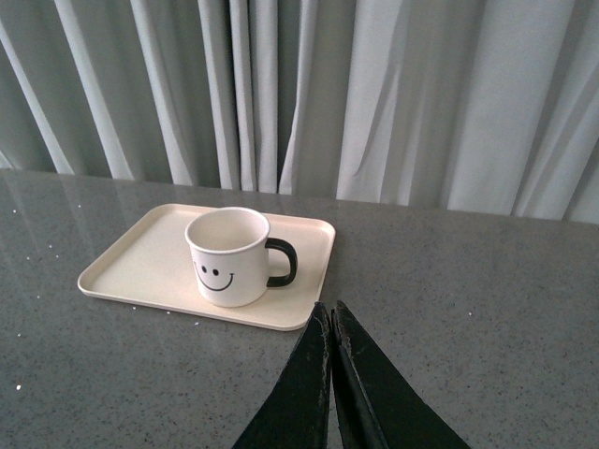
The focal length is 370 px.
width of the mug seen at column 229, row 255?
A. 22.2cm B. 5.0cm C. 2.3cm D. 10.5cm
D
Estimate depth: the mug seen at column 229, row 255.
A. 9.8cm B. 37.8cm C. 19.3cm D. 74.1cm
B
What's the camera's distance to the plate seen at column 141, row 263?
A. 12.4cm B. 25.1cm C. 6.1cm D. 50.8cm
D
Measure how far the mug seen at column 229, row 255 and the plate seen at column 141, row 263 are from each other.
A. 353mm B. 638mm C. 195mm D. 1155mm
C
